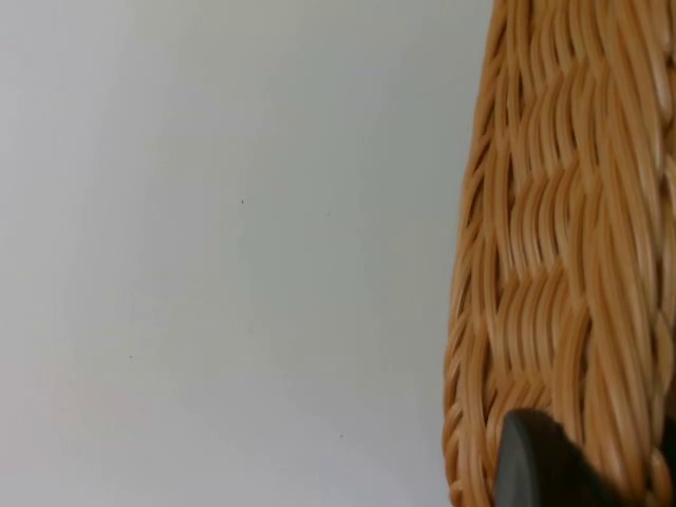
the spot at (349, 298) distance from viewpoint	10.6 in.
the spot at (296, 401) minus the spot at (659, 351) depth	6.3 in.
more remote of the spot at (231, 359) and the spot at (658, 265)	The spot at (231, 359).
